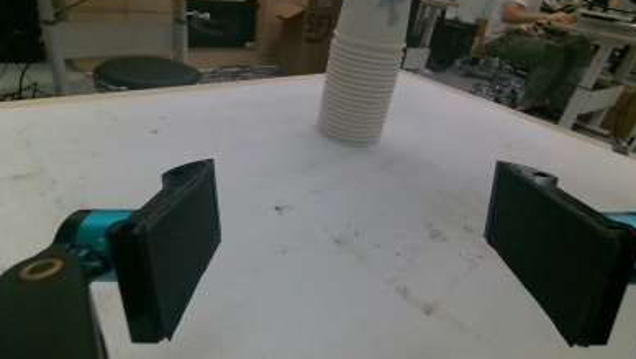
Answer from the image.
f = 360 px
### What's the depth to point (233, 353)?
about 16 centimetres

### Check whether the distance from the camera to point (202, 33) exceeds 470 centimetres. Return a boolean.
false

### Could you estimate how far point (2, 49) is from the camera?
about 199 centimetres

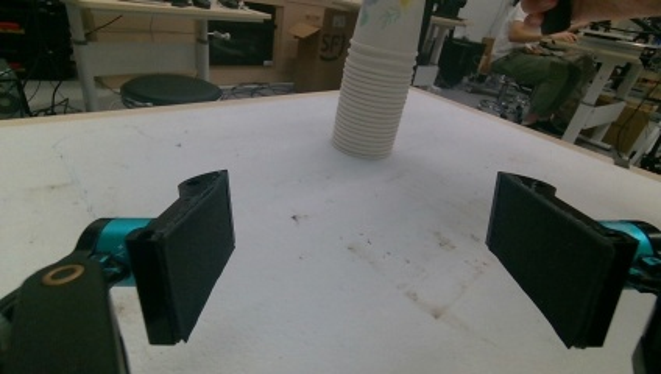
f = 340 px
### What's the depth to point (296, 161)?
about 34 centimetres

### Check whether the distance from the camera to point (427, 301) exceeds 40 centimetres. Return a boolean.
false

### Could you estimate how far point (326, 58) is from the camera?
about 255 centimetres

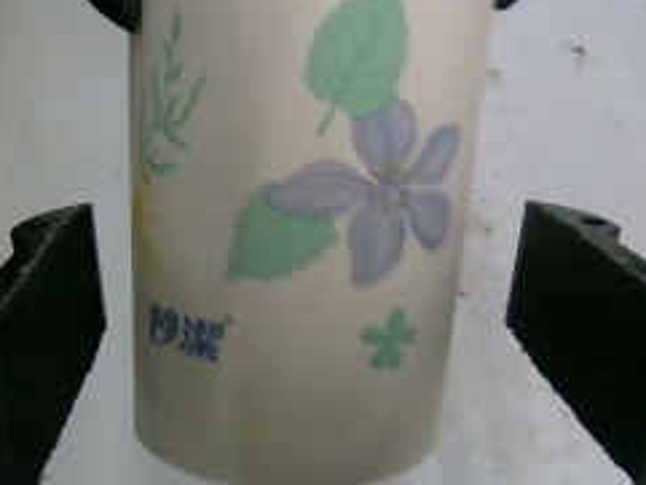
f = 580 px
### What's the depth to point (414, 389)?
about 10 centimetres

### Check whether the distance from the camera to point (347, 97) exceeds 5 centimetres. Return a boolean.
true

### Could you estimate how far point (633, 164) is from the camera?
about 27 centimetres

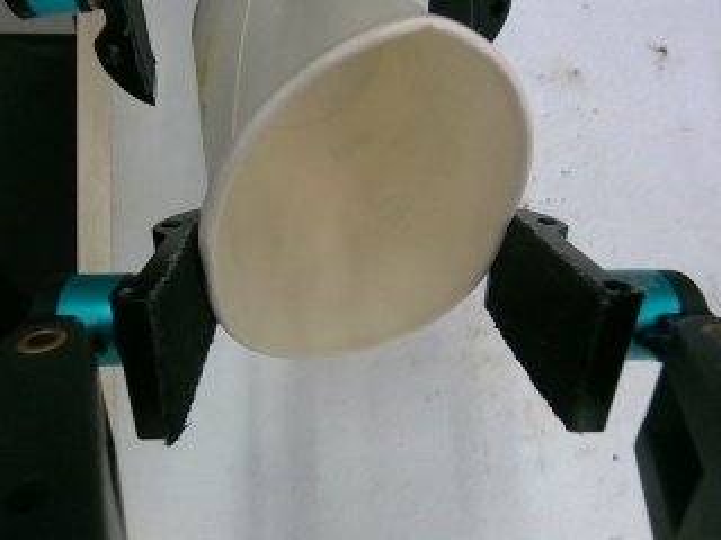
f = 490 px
### What's the depth to point (591, 345)?
about 8 centimetres

### Check whether the distance from the camera to point (580, 415) exceeds 20 centimetres. Return a boolean.
false

### Could you estimate how far point (100, 318) is from the camera?
about 7 centimetres

